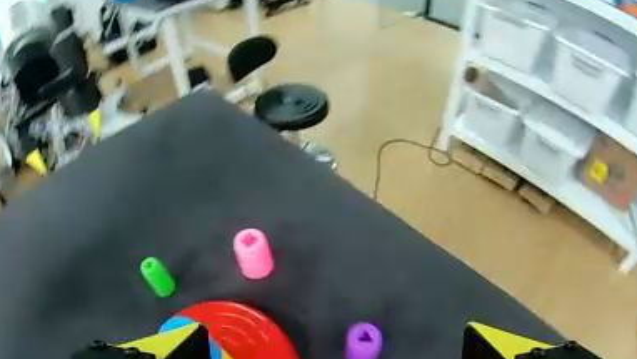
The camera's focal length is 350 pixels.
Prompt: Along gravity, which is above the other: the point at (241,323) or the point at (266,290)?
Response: It's the point at (241,323).

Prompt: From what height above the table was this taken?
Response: It's 37.2 cm up.

